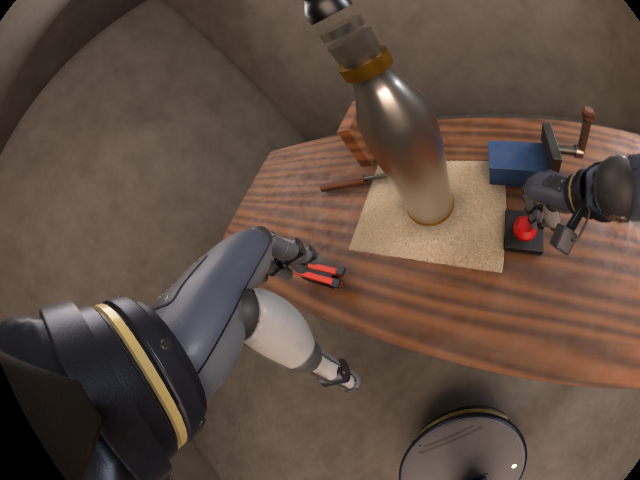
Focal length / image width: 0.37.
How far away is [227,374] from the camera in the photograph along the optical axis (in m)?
0.07

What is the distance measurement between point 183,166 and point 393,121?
76.87 inches

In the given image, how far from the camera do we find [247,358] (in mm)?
1645

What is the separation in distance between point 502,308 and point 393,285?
0.23 meters

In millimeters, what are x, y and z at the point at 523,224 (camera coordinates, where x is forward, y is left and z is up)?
(321, -382, 29)

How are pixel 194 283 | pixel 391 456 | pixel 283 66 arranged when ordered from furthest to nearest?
pixel 283 66, pixel 391 456, pixel 194 283

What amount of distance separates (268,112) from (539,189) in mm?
2572

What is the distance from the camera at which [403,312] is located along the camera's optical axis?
430 mm

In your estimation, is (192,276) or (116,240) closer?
(192,276)

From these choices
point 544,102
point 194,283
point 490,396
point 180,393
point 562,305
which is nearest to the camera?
point 180,393

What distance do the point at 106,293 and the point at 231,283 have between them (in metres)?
2.06

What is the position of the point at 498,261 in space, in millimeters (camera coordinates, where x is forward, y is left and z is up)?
(352, -339, -41)

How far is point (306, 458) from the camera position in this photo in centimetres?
99.8

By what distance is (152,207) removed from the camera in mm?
1535

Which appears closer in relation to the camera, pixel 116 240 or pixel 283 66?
pixel 116 240

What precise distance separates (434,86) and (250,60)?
66.80 inches

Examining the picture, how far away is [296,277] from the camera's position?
637 millimetres

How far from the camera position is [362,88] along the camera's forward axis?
0.26 meters

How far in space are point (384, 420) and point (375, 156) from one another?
1.25 meters

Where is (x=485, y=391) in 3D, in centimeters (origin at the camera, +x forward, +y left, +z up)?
(73.3, -77.3, -70.8)

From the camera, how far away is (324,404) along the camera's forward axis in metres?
1.15

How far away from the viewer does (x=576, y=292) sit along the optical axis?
0.23m

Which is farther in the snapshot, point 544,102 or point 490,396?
point 544,102
